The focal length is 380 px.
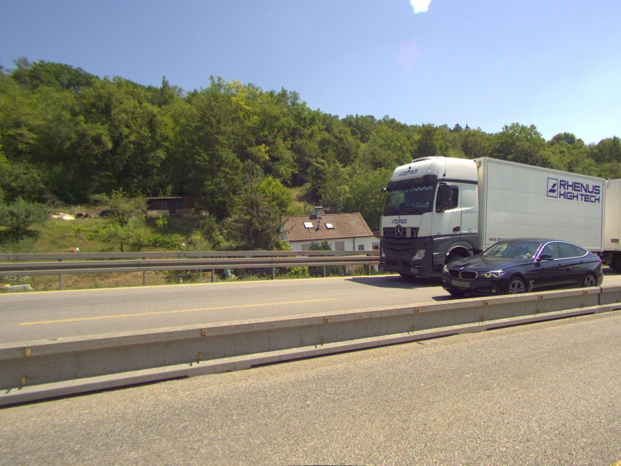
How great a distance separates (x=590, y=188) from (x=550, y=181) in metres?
2.75

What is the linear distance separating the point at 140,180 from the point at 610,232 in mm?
64343

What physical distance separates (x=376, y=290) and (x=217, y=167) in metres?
61.9

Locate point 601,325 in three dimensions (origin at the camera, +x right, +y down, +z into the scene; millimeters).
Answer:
(4926, 1501, 6240)

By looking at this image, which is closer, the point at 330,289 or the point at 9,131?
the point at 330,289

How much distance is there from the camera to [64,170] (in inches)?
2338

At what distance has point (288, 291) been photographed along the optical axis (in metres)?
9.41

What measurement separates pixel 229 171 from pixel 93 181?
72.0ft

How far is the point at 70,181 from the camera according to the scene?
59.1 m

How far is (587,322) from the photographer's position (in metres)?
6.43

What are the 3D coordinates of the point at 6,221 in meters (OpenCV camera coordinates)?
(-33.82, -1.25, 44.14)

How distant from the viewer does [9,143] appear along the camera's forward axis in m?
58.0

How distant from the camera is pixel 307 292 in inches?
376

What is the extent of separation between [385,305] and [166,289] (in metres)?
5.42

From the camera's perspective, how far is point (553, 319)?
6738mm

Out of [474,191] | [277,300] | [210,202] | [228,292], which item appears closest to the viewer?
[277,300]

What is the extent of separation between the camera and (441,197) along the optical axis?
14.4 m

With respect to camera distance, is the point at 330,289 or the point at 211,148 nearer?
the point at 330,289

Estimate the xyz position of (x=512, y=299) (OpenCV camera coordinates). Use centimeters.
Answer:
(358, 114, 660)

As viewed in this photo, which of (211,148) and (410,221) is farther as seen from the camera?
(211,148)

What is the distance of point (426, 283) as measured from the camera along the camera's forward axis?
11360 mm

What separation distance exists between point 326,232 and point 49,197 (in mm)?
39452

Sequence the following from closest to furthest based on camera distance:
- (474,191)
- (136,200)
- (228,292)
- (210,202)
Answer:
(228,292)
(474,191)
(136,200)
(210,202)
